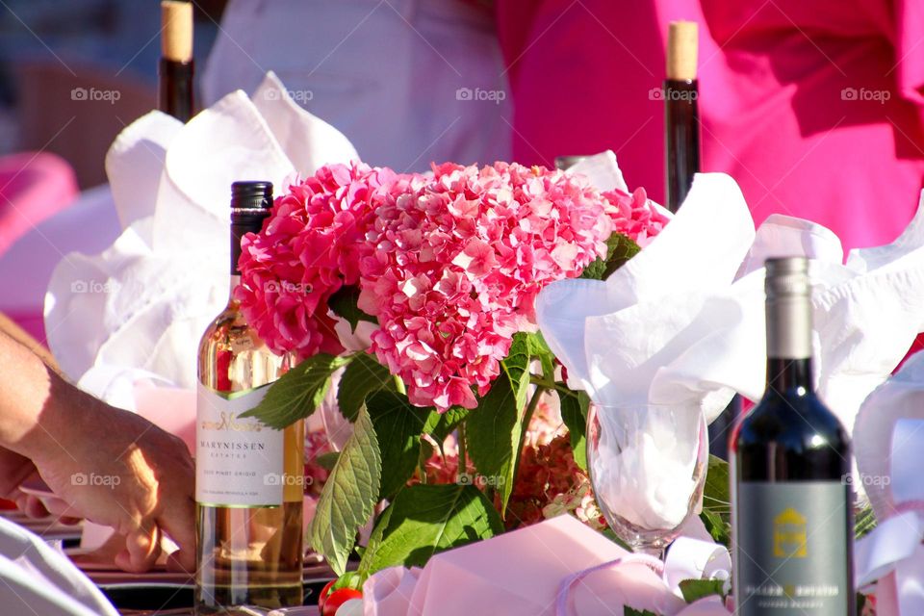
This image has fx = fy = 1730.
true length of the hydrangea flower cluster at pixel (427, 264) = 0.29 metres
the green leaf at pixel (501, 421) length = 0.13 metres
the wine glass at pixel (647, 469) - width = 0.07 metres
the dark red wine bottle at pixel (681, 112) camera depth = 1.47 metres
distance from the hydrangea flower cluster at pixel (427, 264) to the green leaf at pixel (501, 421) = 0.12 metres
